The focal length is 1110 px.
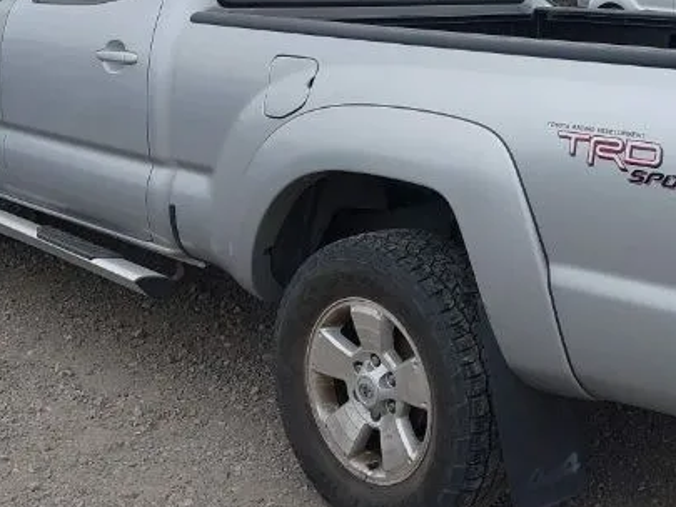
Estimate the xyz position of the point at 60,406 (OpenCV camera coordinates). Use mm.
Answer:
(-956, 526, 4075)

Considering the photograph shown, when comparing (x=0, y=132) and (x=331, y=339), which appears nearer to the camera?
(x=331, y=339)

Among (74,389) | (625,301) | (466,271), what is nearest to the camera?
(625,301)

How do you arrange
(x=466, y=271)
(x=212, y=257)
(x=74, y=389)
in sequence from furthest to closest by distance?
(x=74, y=389) > (x=212, y=257) > (x=466, y=271)

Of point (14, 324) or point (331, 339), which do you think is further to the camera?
point (14, 324)

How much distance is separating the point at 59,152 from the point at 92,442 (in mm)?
1040

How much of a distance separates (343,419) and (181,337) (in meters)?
1.60

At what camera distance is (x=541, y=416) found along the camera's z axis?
2.81 m

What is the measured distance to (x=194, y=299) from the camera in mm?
5027

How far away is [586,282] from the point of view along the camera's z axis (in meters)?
2.43

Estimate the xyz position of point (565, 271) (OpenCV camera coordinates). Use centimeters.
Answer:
(51, 4, 247)

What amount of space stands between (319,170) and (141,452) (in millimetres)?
1263

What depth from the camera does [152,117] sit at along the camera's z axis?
3.59 m

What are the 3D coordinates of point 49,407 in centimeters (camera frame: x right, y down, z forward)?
(-99, 53, 406)

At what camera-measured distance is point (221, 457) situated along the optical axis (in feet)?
12.1

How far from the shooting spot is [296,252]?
11.4 ft

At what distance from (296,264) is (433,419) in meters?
0.86

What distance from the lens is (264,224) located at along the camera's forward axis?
3.27m

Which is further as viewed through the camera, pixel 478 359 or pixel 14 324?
pixel 14 324

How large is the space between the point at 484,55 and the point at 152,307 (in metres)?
2.65

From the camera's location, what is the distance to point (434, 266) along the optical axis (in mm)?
2836

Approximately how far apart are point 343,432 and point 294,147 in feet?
2.66

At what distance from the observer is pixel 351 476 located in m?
3.14
